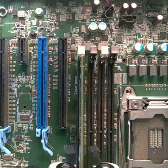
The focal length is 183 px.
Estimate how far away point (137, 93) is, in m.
0.187
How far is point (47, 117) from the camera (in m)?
0.185
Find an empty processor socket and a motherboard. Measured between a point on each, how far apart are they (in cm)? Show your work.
Empty processor socket: at (155, 137), depth: about 18.5 cm
Motherboard: at (23, 102), depth: about 18.8 cm
Offset across the image: about 14.0 cm
Depth offset = 18.8 - 18.5 = 0.3 cm
Straight-line distance = sqrt(offset across the image^2 + depth offset^2) = sqrt(14.0^2 + 0.3^2) = 14.0 cm
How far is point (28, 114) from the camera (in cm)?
18.8
